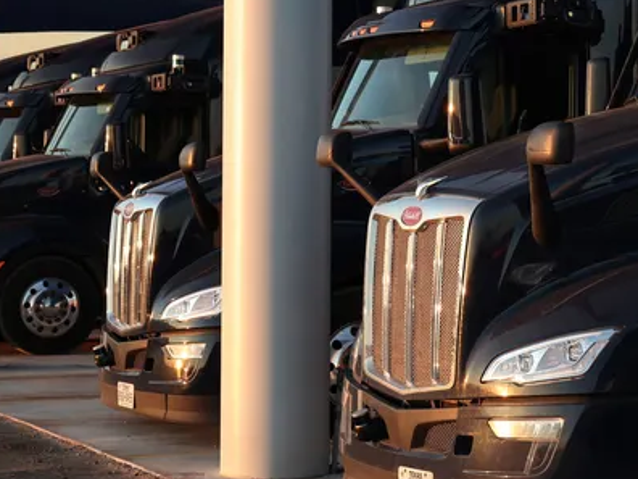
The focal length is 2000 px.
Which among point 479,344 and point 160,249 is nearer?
point 479,344

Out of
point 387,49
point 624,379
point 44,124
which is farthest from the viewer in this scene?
point 44,124

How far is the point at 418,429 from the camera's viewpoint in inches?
319

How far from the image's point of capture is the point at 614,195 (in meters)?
8.13

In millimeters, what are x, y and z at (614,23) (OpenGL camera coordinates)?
(1697, 1243, -11415)

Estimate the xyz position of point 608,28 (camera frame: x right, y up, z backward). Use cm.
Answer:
(166, 121, -1141)

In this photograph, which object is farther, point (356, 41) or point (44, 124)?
point (44, 124)

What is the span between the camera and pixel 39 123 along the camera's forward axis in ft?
66.5

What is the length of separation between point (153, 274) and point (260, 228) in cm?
252

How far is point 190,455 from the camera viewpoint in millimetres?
11210

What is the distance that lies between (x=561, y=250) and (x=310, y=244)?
219 cm

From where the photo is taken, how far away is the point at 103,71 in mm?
18035

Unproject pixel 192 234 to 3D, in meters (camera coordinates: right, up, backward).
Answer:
(-0.79, 0.03, -12.80)

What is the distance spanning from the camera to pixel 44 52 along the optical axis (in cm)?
2161

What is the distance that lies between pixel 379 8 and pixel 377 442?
19.7ft

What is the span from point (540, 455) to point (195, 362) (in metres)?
4.15

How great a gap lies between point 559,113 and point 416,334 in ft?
10.9

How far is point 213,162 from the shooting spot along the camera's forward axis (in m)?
13.8

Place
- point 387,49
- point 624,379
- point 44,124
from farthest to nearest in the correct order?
1. point 44,124
2. point 387,49
3. point 624,379

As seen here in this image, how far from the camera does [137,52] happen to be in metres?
17.7

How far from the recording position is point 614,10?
11.4m

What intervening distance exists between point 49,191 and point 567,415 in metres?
10.7
